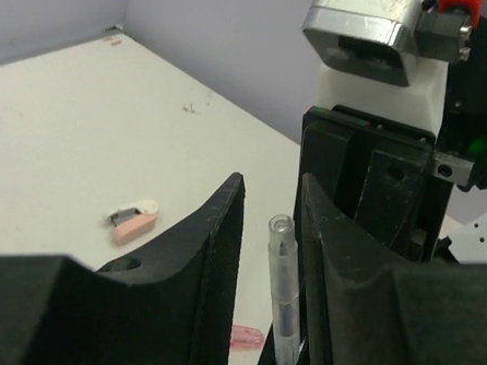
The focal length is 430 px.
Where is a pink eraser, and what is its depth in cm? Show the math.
Pixel: (128, 231)
Opposite edges: (113, 239), (156, 215)
Size in pixels = sqrt((156 - 113)^2 + (239 - 215)^2) = 49 px
Actual size: about 5.8 cm
Depth = focal length * actual size / size in pixels = 430 * 5.8 / 49 = 50.9 cm
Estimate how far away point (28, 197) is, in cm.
52.5
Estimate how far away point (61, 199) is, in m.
0.540
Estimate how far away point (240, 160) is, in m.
0.739
